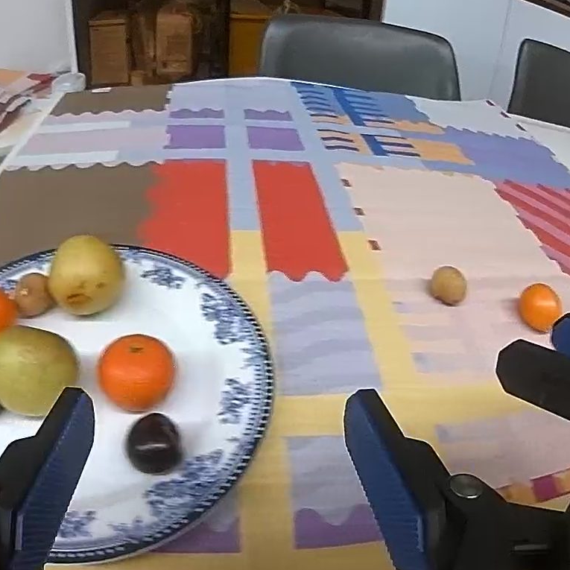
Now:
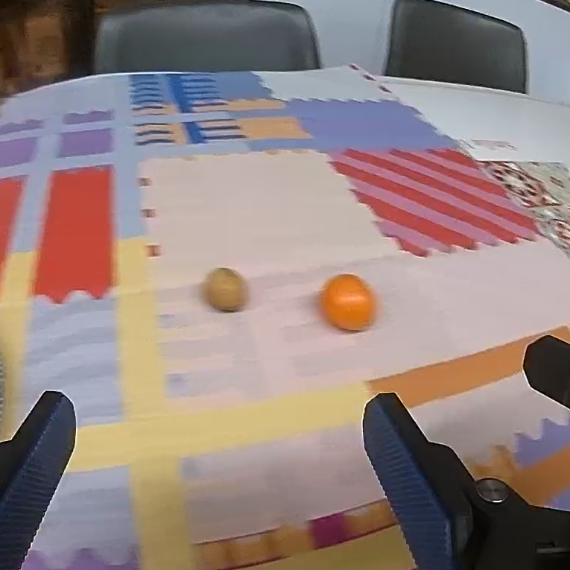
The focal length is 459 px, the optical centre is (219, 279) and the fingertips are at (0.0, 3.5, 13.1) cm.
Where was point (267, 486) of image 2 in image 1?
[499, 451]
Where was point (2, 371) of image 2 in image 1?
[263, 336]
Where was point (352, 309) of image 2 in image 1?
[547, 312]
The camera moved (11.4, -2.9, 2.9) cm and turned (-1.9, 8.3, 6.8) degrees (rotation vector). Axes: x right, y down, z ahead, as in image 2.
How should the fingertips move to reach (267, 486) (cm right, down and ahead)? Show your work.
Match in image 1: (499, 451)
Lens distortion: too large to triangulate
Depth by eye: about 20.7 cm
Right of the camera: about 2.3 cm
Down from the camera: about 10.1 cm
From the fingertips = (right, down, depth) - fingertips = (2.3, 10.1, 20.7) - (0.0, 3.5, 13.1) = (2.3, 6.6, 7.6) cm
Between the fingers? no
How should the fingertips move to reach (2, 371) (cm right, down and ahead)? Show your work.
Match in image 1: (263, 336)
Lens distortion: too large to triangulate
Depth by eye: about 24.9 cm
Right of the camera: about -12.9 cm
Down from the camera: about 5.5 cm
From the fingertips = (right, down, depth) - fingertips = (-12.9, 5.5, 24.9) - (0.0, 3.5, 13.1) = (-12.9, 2.0, 11.8) cm
Between the fingers? no
